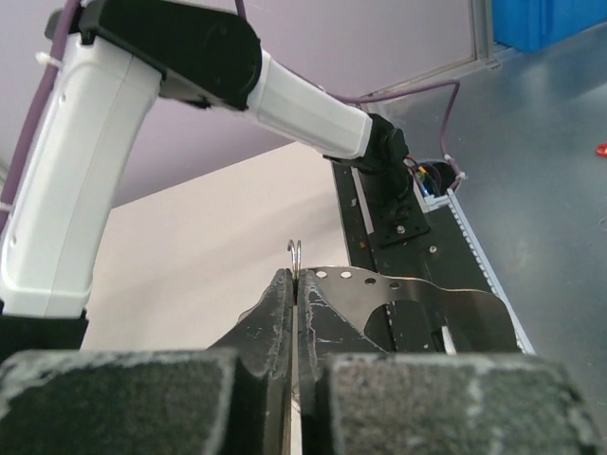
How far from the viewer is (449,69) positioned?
2.592 ft

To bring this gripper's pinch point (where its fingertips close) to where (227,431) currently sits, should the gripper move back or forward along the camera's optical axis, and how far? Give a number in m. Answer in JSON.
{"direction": "back", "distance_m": 0.113}

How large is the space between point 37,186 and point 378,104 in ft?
2.200

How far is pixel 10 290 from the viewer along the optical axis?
0.243 m

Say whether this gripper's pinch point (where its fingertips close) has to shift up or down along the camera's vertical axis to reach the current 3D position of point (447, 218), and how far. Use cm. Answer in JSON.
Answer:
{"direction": "up", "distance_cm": 3.0}

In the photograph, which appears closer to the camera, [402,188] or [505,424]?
[505,424]

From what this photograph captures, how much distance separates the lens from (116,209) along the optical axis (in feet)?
2.941

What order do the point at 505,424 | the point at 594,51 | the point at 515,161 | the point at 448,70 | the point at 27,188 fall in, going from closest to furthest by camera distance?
1. the point at 505,424
2. the point at 27,188
3. the point at 515,161
4. the point at 594,51
5. the point at 448,70

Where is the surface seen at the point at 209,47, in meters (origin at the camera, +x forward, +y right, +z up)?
(0.278, -0.065, 0.123)

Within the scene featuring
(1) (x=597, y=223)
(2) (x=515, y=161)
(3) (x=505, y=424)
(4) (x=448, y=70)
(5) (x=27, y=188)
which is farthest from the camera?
(4) (x=448, y=70)

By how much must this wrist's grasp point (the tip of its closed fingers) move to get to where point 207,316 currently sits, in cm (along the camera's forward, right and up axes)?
(43.4, -13.6, -10.9)

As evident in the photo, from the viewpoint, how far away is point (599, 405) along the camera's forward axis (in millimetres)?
344

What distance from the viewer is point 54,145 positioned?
0.244 metres

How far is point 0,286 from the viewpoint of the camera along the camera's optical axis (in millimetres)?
244

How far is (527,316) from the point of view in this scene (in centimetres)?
41.4

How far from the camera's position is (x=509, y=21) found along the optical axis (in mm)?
714

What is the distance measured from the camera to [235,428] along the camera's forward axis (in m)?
0.042

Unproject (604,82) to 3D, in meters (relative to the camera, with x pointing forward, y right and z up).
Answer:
(0.609, 0.452, 0.217)

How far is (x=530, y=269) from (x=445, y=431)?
0.484m

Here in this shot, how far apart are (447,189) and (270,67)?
33.7 centimetres

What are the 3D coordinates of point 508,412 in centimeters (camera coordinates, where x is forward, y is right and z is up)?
(3.1, 1.6, -1.4)

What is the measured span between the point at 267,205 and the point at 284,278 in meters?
0.582

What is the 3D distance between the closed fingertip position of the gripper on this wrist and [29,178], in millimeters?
199

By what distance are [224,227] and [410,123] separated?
37.4 cm

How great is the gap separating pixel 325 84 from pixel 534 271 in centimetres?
53.8

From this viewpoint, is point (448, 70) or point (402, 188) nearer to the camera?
point (402, 188)

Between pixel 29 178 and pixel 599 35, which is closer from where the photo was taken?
pixel 29 178
